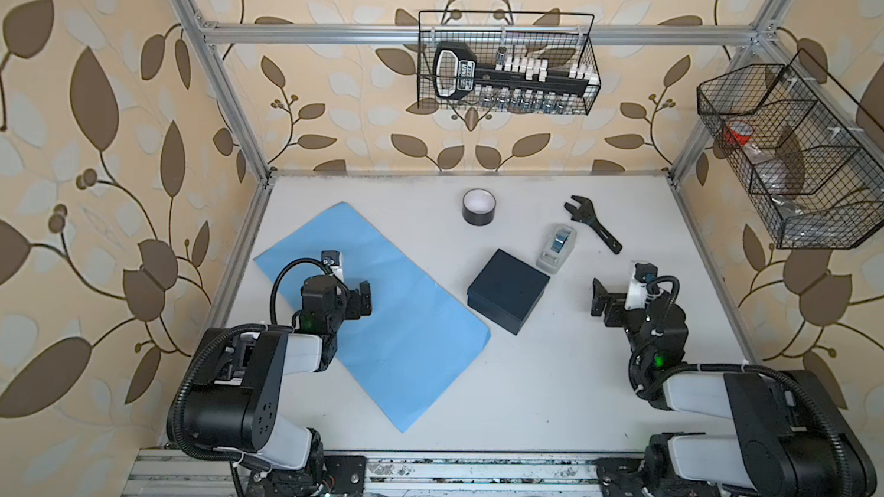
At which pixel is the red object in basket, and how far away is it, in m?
(735, 134), 0.815 m
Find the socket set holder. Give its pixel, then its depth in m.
(514, 84), 0.858 m
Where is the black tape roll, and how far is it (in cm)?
(478, 204), 114.5 cm
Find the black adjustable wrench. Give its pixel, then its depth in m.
(585, 212), 1.127 m
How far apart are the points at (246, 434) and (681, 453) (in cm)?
58.8
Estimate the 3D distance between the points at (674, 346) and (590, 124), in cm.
63.1
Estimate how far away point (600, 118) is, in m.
1.12
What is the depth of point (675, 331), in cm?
67.3
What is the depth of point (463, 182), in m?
1.22
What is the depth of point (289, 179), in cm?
122.8
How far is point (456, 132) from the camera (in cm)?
115.3
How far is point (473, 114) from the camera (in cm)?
111.0
